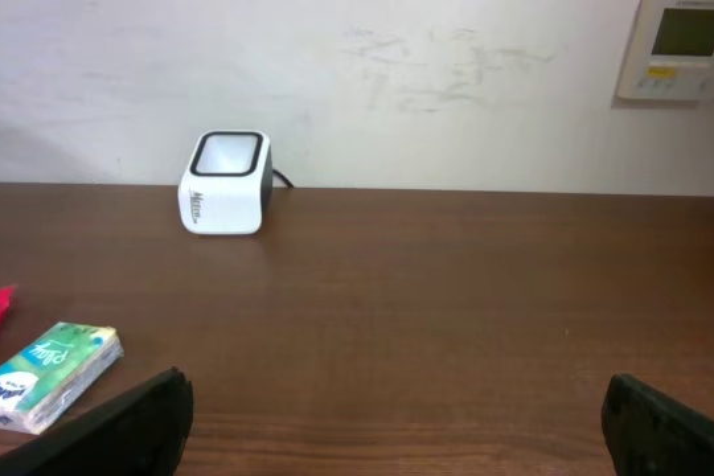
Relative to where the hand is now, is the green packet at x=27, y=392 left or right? left
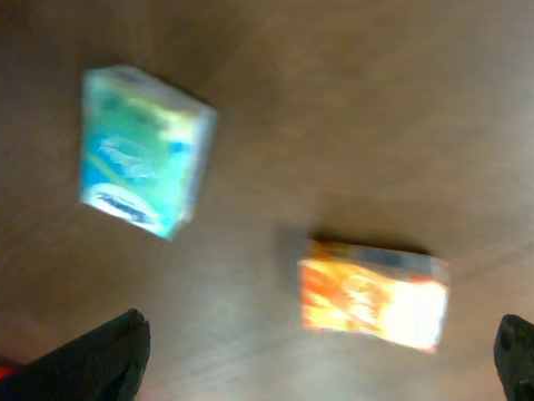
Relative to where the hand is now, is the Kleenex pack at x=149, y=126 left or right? left
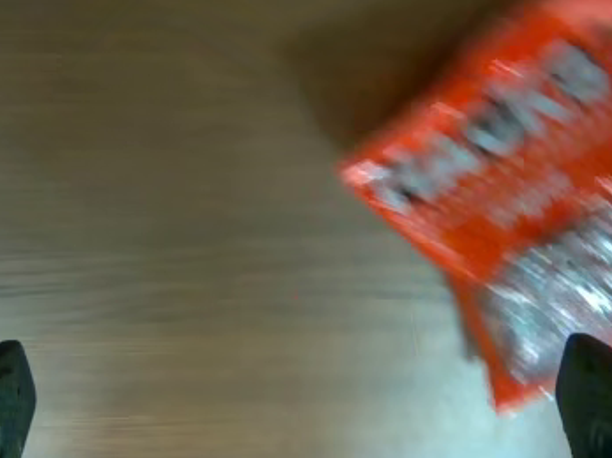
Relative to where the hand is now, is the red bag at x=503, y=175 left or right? right
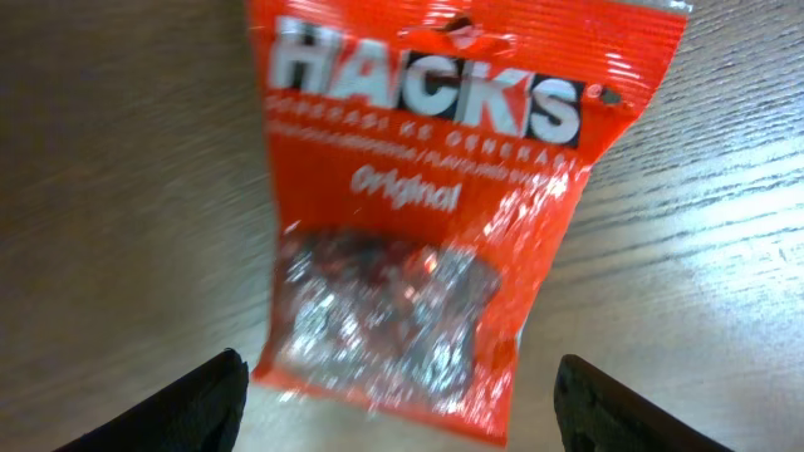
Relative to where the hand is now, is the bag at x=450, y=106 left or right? right
